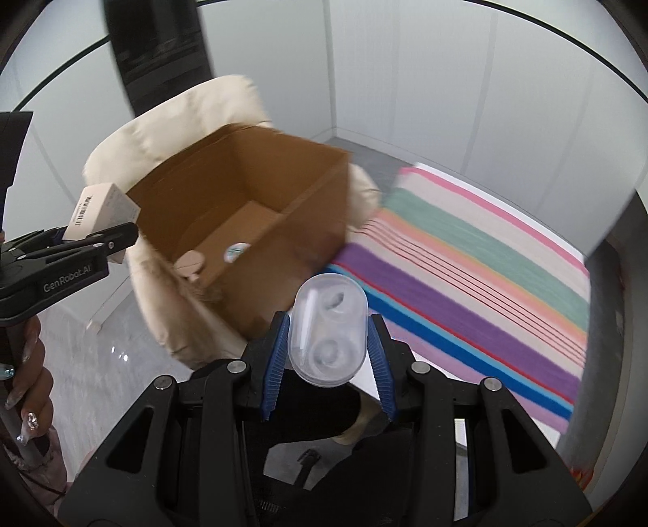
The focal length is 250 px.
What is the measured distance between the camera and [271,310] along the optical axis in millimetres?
345

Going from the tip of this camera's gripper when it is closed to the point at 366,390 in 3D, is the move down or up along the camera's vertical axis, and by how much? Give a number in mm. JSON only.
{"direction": "down", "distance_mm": 150}

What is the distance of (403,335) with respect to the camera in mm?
351

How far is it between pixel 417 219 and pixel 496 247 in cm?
18.5

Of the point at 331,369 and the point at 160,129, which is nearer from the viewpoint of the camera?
the point at 331,369

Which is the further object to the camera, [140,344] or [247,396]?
[140,344]

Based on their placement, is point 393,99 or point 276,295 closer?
point 276,295

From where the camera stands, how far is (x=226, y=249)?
514mm

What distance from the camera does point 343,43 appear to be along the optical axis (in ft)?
3.393

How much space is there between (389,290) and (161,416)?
38.1cm

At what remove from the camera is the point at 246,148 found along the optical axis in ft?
1.531

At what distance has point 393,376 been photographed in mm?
72

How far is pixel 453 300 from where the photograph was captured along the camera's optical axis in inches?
14.83

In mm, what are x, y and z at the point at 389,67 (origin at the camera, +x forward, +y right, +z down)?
(997, 332, -986)

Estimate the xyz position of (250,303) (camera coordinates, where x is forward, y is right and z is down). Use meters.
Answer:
(0.288, -0.091, 0.056)

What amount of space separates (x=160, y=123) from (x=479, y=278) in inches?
31.21

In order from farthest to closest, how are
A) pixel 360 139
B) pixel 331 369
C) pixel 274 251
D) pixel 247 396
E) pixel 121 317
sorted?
1. pixel 360 139
2. pixel 121 317
3. pixel 274 251
4. pixel 331 369
5. pixel 247 396

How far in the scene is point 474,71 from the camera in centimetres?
73.2

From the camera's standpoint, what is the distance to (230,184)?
0.535 m

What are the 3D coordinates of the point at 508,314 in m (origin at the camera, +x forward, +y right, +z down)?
(0.347, 0.325, 0.103)

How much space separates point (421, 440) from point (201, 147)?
530 mm

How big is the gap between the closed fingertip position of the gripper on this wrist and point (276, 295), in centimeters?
22.1

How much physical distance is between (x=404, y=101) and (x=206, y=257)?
1229mm

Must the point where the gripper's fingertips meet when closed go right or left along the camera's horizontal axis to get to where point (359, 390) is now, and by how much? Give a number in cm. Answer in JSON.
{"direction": "right", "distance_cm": 4.7}

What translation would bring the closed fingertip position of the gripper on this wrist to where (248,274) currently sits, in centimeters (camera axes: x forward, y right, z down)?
(13.3, -8.5, -1.7)

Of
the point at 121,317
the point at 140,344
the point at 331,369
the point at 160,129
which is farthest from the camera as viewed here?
the point at 121,317

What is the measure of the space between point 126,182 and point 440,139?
1358 millimetres
